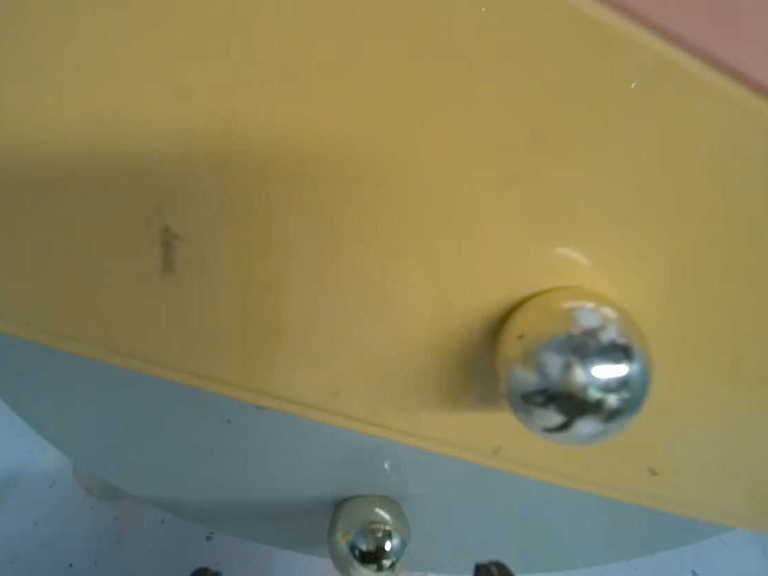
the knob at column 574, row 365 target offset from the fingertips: Right by 3.0 centimeters, up by 5.3 centimeters, back by 1.0 centimeters
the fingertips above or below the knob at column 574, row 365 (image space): Below
